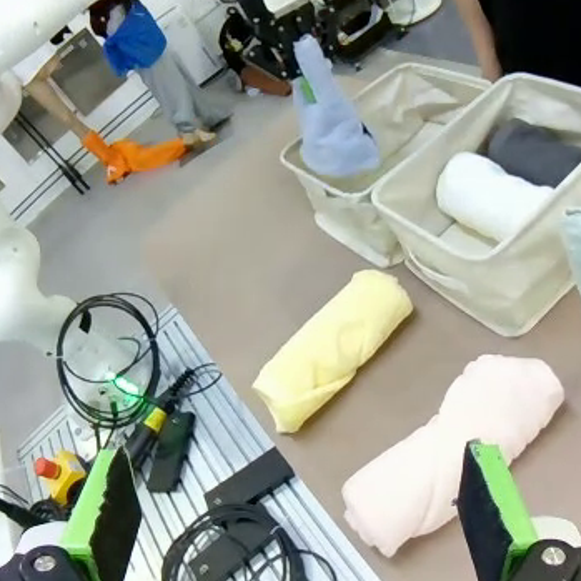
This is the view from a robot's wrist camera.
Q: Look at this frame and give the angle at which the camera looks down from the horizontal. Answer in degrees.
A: 39°.
